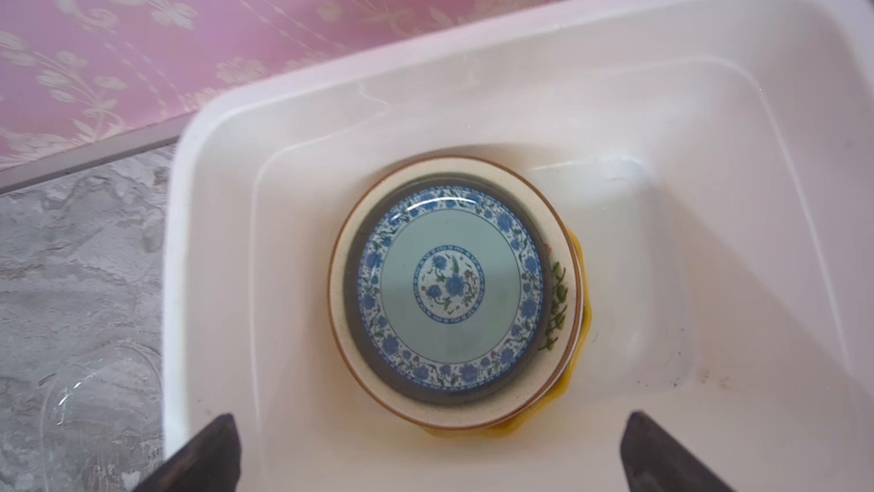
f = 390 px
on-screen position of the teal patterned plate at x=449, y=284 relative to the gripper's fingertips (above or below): above
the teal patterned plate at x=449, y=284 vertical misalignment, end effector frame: 9cm down
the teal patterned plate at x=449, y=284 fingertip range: 20cm
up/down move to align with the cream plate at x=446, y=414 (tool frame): 14cm down
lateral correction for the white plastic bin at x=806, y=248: 19cm to the right
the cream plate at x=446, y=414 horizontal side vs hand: right
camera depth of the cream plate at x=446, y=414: 26cm
